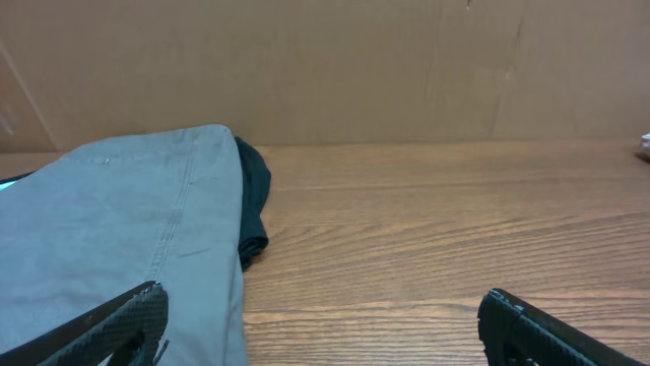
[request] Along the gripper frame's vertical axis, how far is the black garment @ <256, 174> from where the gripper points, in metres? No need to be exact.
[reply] Down by 0.12 metres
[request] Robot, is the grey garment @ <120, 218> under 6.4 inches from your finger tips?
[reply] No
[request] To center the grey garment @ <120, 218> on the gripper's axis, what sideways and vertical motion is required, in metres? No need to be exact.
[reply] Left by 0.23 metres; down by 0.12 metres
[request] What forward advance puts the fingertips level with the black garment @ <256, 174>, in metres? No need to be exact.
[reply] Roughly 0.35 metres
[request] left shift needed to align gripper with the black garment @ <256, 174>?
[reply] Yes
